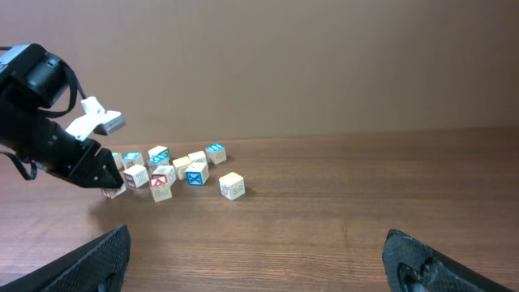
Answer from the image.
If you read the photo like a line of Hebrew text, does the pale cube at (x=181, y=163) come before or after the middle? after
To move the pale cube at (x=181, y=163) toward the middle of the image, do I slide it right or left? right
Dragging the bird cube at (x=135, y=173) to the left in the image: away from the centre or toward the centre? away from the centre
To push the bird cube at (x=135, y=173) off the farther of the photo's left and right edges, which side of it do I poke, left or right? left
